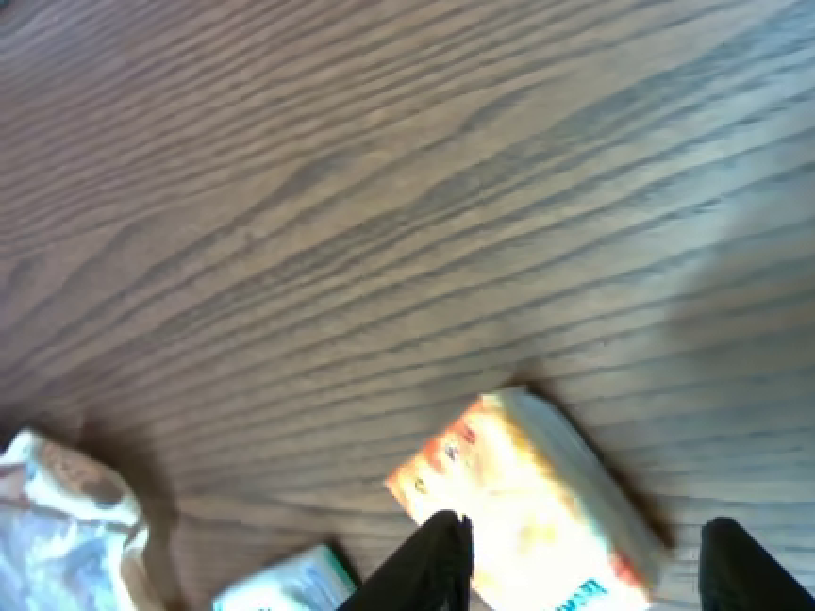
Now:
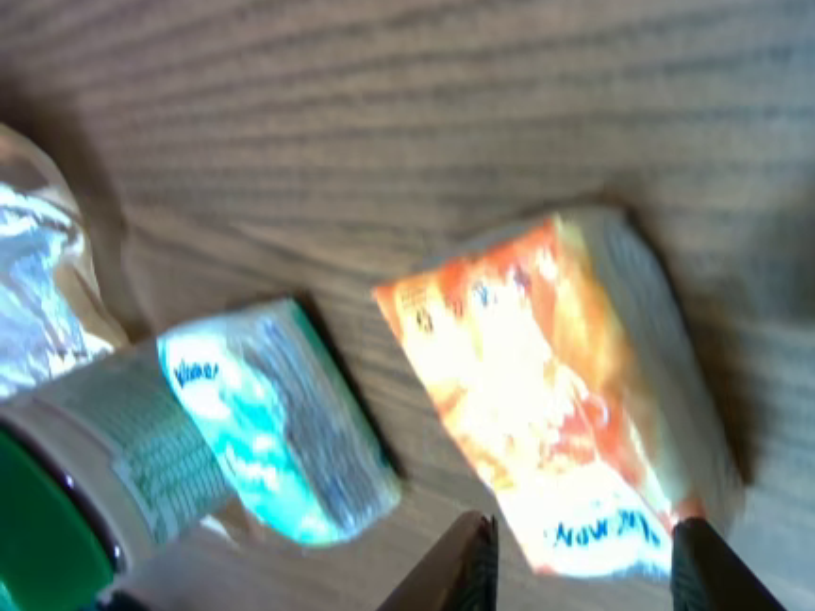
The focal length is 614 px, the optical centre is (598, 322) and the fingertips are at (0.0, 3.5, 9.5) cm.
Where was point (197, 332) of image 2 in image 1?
[250, 585]
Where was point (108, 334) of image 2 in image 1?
out of view
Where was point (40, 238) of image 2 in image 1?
[102, 543]
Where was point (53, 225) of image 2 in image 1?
[118, 528]
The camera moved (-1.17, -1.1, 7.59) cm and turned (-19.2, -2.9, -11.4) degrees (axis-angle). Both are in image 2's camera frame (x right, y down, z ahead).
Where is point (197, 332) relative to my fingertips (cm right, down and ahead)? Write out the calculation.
In image 1: (250, 585)
Lens distortion: small
Without the rotation = (250, 585) rotated by (19.2, 2.9, 11.4) degrees = (288, 300)
Parallax in x = 288 − 197 = 91 px
Pixels from centre = 288 − 598 = -310 px
Depth = (focal length × move right − pixels from centre × move ahead) / parallax = (614 × (-1.17) − (-310) × 7.59) / 91 = (-718.38 − (-2352.9)) / 91 = 1634.52 / 91 = 18.0 cm
Right of the camera = (x − centre x) × depth / focal length = (197 − 598) × 18.0 / 614 = -11.8 cm
Down from the camera = (y − centre y) × depth / focal length = (332 − 322) × 18.0 / 614 = 0.3 cm
From the fingertips = (right, down, depth) − fingertips = (-11.8, 0.3, 18.0) − (0.0, 3.5, 9.5) = (-11.8, -3.2, 8.5) cm
Is that point where the fingertips would close? no
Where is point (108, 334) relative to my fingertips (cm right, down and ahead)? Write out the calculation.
In image 1: out of view, so can't triangulate
Depth by eye ≈ 23.5 cm
Right of the camera ≈ -19.0 cm
Down from the camera ≈ 0.5 cm
From the fingertips = (right, down, depth) − fingertips = (-19.0, 0.5, 23.5) − (0.0, 3.5, 9.5) = (-19.0, -3.0, 14.0) cm
Is that point where the fingertips would close? no
